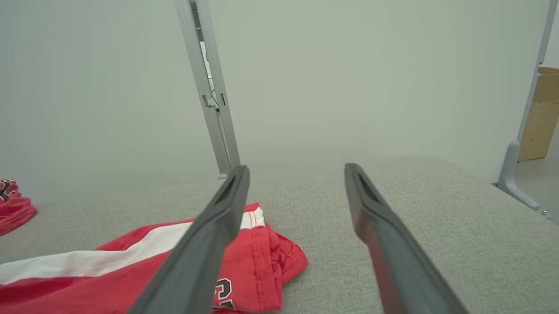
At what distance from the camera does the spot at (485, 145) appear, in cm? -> 77.1 cm
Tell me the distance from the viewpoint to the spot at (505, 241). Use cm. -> 26.5 cm
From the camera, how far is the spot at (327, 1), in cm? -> 61.4 cm
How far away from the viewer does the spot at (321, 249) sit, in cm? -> 28.4 cm
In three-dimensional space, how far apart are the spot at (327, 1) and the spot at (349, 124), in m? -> 0.350 m
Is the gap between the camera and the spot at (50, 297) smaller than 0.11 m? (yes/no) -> No
